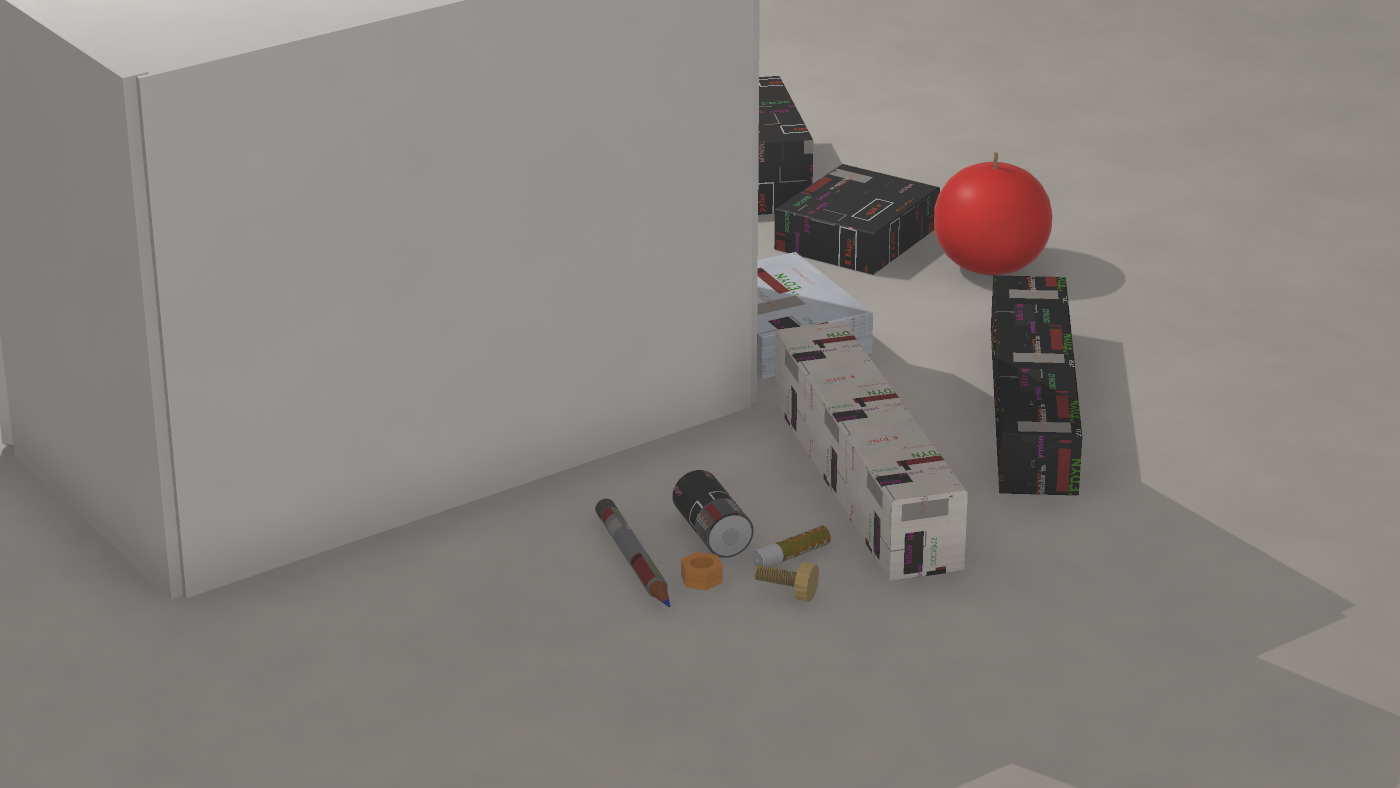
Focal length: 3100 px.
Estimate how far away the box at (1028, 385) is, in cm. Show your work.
Real size ~ 4.5 cm
Endpoints: (994, 387), (1076, 383)
Size in the image = sqrt((1076 - 994)**2 + (387 - 383)**2) = 82 px
Distance = focal length * real size / size in the image = 3100 * 4.5 / 82 = 170.1 cm
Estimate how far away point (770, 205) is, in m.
1.979
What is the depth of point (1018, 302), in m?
1.783
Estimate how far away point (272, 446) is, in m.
1.560
